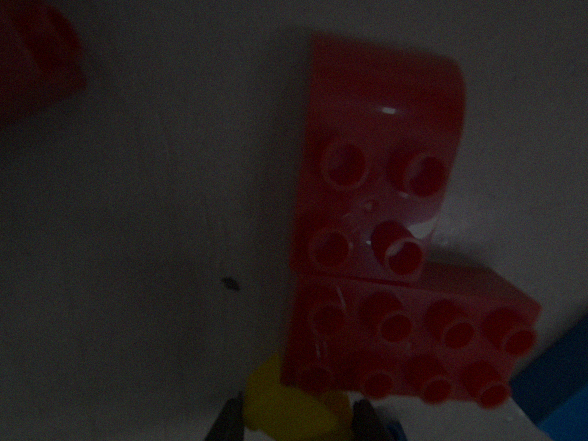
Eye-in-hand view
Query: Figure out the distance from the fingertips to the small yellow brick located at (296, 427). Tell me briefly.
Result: 1.3 centimetres away.
